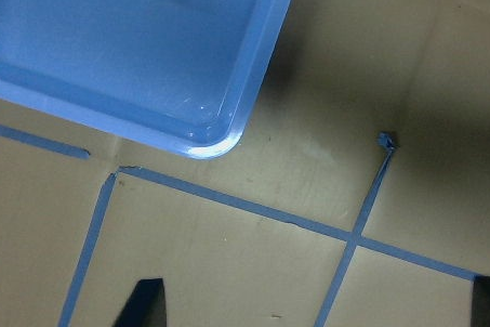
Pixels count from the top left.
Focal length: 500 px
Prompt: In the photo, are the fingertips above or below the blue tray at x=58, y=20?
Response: below

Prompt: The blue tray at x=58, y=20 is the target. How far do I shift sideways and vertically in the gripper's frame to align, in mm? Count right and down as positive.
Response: -206, -100

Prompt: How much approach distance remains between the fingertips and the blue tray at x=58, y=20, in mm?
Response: 285

